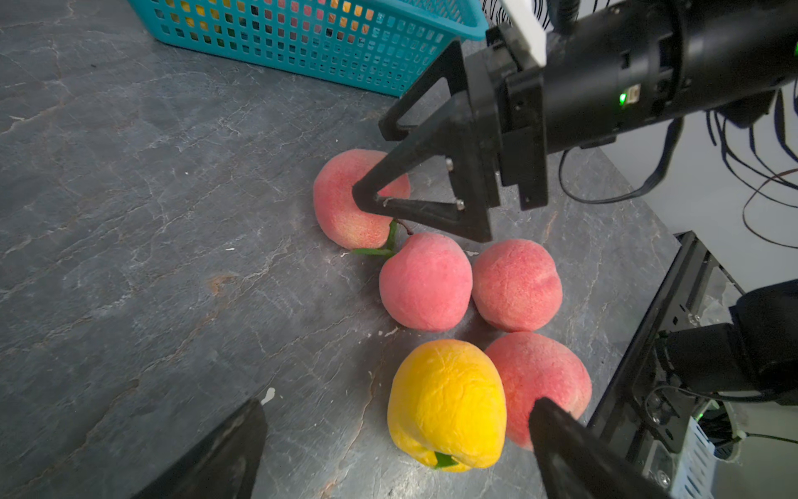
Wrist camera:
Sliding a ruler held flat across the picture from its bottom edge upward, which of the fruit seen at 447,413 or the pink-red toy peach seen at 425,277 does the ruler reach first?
The fruit

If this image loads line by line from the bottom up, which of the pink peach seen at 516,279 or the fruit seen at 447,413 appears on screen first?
The fruit

